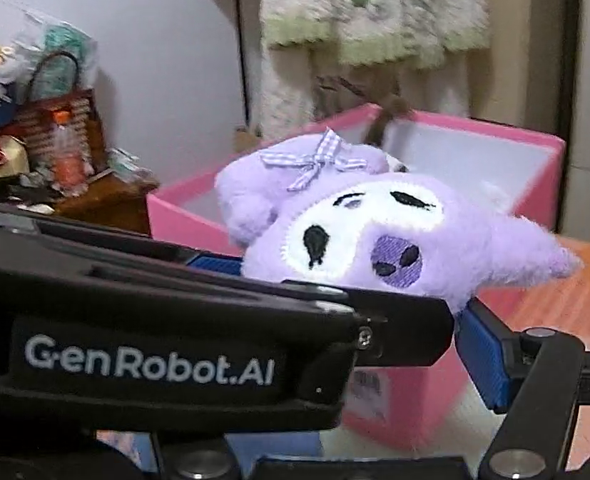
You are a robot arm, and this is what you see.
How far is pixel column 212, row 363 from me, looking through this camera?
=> Around 7.5 centimeters.
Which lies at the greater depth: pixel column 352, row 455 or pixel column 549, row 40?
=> That would be pixel column 549, row 40.
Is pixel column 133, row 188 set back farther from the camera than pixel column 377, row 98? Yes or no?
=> no
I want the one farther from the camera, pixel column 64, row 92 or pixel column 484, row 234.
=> Pixel column 64, row 92 is further away.
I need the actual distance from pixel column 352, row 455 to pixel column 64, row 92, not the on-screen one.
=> It comes to 116.2 centimeters.
